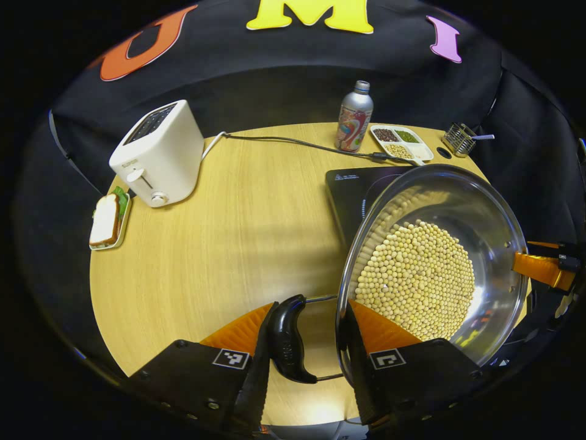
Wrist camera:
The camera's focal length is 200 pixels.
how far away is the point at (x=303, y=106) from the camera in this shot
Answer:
About 435 mm from the camera.
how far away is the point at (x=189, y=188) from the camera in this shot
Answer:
About 341 mm from the camera.
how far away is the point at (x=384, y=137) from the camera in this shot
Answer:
About 411 mm from the camera.
